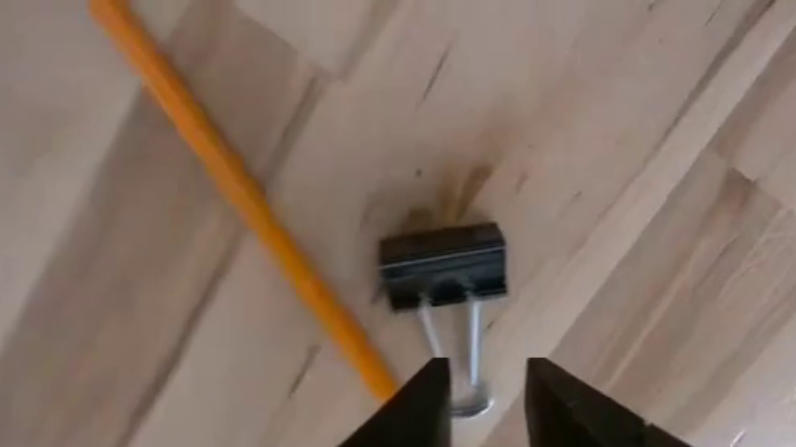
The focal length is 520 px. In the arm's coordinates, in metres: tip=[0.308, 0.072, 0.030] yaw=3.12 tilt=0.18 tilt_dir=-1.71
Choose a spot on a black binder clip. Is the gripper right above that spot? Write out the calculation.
Black binder clip: at (441, 264)
Going straight down, the gripper lands at: (480, 330)
Error right in the image: about -0.010 m
Error up in the image: about 0.020 m
Image right, in the arm's axes = (cos(yaw), sin(yaw)) = (cos(3.12), sin(3.12)) = (-1.000, 0.022)
Image up, in the arm's axes = (-sin(yaw), cos(yaw)) = (-0.022, -1.000)
Move = error right * image right + error up * image up = -0.010 * (-1.000, 0.022) + 0.020 * (-0.022, -1.000) = (0.010, -0.020) m
Target = tip + move = (0.308, 0.072) + (0.010, -0.020) = (0.318, 0.052) m
Distance to move = sqrt(0.010^2 + (-0.020)^2) = 0.022 m
Lined up (within 0.02 m)? 0.022 >= 0.02, so no
